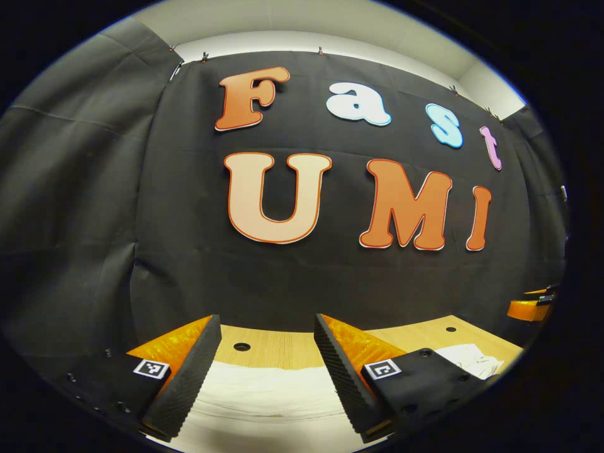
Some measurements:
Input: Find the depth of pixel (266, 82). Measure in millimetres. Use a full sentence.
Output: From where the picture was taken, pixel (266, 82) is about 637 mm away.
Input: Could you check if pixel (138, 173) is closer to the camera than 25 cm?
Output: no
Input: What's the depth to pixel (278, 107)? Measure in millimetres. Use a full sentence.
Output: Along the camera's viewing axis, pixel (278, 107) is 658 mm out.
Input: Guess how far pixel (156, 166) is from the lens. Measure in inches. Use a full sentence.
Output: The depth of pixel (156, 166) is 21.9 in.
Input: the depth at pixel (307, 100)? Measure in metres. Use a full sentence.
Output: In this image, the depth of pixel (307, 100) is roughly 0.652 m.
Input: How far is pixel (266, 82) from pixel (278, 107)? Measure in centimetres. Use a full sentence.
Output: Taking depth into account, pixel (266, 82) and pixel (278, 107) are 17.3 cm apart.
